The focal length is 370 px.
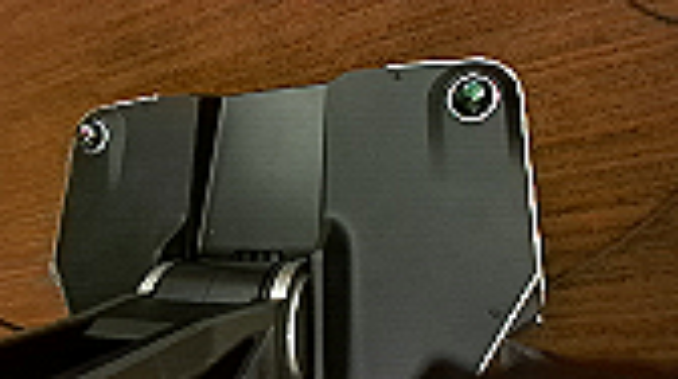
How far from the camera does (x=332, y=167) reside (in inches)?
17.34

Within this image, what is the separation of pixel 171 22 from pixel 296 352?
77.3 centimetres

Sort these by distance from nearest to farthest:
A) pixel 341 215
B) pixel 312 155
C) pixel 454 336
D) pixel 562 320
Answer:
pixel 454 336 < pixel 341 215 < pixel 312 155 < pixel 562 320

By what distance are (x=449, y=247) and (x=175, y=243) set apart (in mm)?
349

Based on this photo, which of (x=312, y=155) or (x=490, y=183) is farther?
(x=312, y=155)

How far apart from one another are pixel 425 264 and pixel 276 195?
0.675 feet

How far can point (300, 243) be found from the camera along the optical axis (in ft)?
1.43

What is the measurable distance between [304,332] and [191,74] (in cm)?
61.6

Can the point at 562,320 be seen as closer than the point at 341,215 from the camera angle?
No

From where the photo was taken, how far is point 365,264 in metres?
0.41

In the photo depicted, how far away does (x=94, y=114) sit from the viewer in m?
0.55

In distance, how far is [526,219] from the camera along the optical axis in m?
0.38

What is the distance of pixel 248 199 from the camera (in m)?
0.49

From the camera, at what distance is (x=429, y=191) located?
40.8 cm

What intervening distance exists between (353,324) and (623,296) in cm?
45.5

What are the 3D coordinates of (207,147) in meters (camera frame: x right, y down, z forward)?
(-0.183, -0.060, 0.514)

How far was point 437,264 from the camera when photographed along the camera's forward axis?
0.40 metres

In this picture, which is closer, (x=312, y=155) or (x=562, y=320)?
(x=312, y=155)

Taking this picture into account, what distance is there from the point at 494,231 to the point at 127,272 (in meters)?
0.47

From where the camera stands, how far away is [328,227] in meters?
0.42

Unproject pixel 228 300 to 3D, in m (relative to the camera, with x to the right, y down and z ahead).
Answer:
(-0.103, 0.104, 0.340)

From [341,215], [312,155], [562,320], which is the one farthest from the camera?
[562,320]

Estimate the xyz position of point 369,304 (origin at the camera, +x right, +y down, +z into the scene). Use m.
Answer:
(0.034, 0.126, 0.397)
